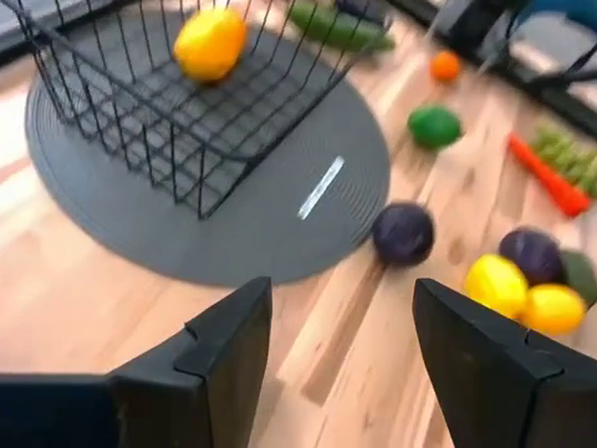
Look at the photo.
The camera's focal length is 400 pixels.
Would a gripper entering from the left border of the photo reach the green fruit located at (433, 123) sooner than one entering from the right border?
no
Which direction should the yellow lemon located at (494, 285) be pushed, away from the camera or toward the camera, so it ends up the same distance from the lens as the orange fruit located at (444, 64)?
away from the camera
